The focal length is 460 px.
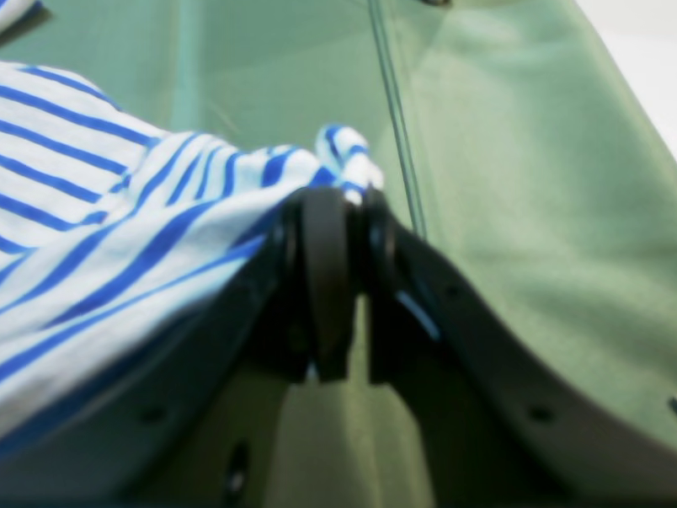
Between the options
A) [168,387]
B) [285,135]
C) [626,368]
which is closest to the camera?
[168,387]

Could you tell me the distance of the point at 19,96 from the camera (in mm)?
252

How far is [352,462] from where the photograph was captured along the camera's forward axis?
18.8 cm

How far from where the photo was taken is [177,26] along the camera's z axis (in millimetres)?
312

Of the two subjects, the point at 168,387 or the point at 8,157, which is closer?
the point at 168,387

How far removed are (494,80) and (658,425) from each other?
22.3 centimetres

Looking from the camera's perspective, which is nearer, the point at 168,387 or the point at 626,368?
the point at 168,387

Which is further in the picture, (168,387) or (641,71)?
(641,71)

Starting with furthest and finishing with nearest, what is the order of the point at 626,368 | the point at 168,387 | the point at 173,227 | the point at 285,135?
the point at 285,135 > the point at 626,368 > the point at 173,227 > the point at 168,387

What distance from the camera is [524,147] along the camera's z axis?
278mm

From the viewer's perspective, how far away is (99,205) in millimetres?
221

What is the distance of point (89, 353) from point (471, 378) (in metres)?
0.133

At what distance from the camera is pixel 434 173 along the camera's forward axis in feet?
0.878

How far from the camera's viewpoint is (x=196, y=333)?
0.074 meters

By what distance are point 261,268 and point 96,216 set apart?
160mm

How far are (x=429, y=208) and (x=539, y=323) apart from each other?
0.272 ft

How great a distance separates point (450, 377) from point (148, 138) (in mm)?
218

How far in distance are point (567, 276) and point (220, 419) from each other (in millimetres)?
219

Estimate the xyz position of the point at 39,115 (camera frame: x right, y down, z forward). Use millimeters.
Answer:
(-158, -73, 246)

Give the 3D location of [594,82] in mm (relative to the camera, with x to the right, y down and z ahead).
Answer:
(169, -114, 301)

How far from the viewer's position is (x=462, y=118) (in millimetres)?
289

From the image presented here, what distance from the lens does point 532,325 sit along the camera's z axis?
22.5 centimetres

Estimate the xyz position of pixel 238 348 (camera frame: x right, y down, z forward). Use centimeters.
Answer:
(-1.5, 1.4, 7.1)
